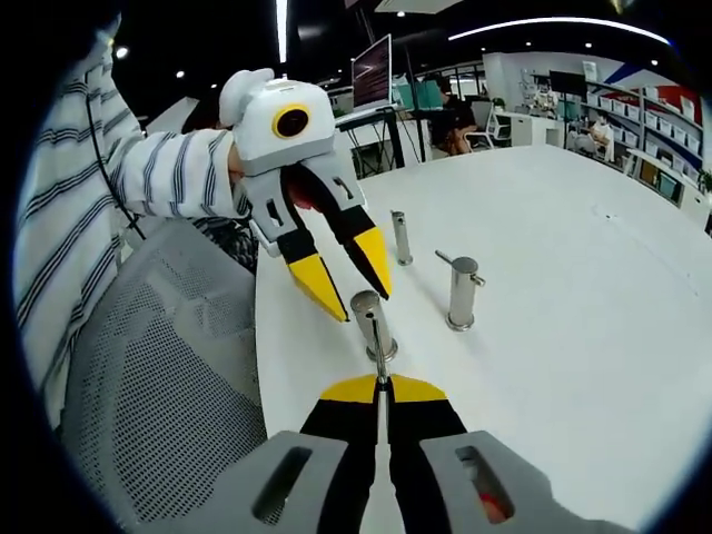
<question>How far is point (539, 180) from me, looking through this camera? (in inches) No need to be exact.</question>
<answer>About 16 inches from the camera.</answer>
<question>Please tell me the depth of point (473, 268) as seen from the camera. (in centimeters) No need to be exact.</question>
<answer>About 16 centimeters from the camera.</answer>
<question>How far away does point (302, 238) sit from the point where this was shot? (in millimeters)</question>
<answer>Point (302, 238) sits about 151 millimeters away.</answer>
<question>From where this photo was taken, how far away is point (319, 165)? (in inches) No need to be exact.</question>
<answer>Maybe 7 inches.</answer>
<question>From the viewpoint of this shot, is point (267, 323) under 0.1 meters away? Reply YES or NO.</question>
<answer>NO.</answer>
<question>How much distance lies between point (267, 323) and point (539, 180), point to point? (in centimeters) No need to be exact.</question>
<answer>Around 60 centimeters, point to point.</answer>
